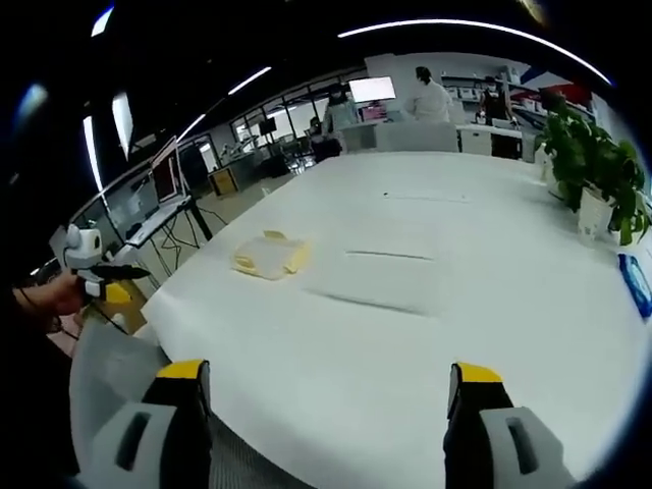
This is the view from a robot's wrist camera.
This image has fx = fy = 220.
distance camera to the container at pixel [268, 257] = 42.5 centimetres
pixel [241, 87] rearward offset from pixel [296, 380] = 325.8 centimetres
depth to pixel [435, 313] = 23.8 centimetres
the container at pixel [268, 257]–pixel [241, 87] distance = 542.4 centimetres
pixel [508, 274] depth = 23.9 centimetres
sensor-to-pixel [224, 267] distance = 46.0 centimetres
